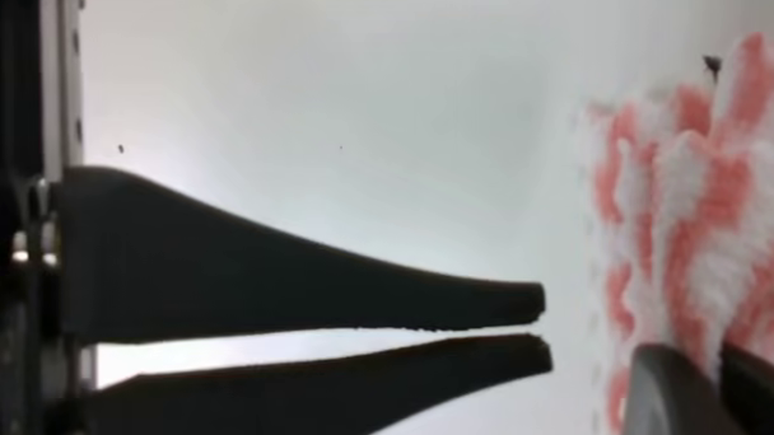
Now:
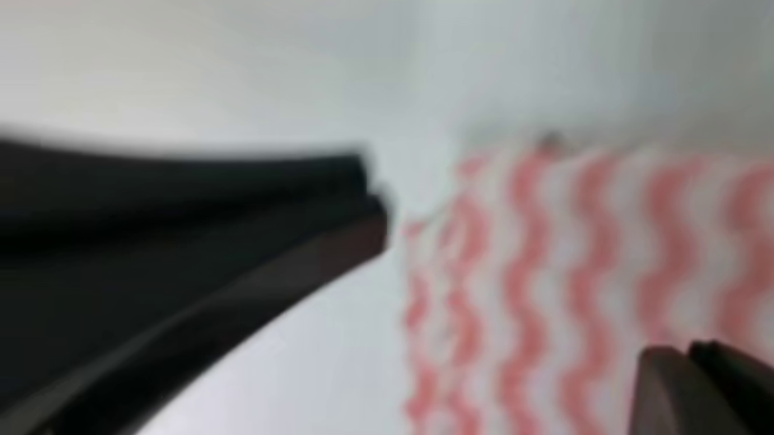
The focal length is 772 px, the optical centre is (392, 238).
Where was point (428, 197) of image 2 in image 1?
[570, 149]
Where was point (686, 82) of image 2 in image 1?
out of view
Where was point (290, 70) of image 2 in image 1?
[398, 19]
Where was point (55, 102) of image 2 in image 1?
[119, 83]
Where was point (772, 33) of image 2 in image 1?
out of view
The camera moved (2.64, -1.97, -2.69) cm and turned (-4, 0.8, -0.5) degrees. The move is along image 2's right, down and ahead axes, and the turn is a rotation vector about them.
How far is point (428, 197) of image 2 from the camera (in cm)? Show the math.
Same point in image 1: (570, 149)
Lens distortion: small
Corrected for the turn = (570, 149) rotated by (4, -0.8, 0.5) degrees = (561, 96)
Parallax in x = 561 - 428 = 133 px
Pixels from centre = 561 - 392 = 169 px
Depth = (focal length · move right - pixels from centre · move ahead) / parallax = (772 · 2.64 - 169 · (-2.69)) / 133 = (2038.08 - (-454.61)) / 133 = 2492.69 / 133 = 18.7 cm
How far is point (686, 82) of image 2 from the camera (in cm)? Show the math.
Same point in image 1: out of view, so can't triangulate
Estimated depth ≈ 15.1 cm
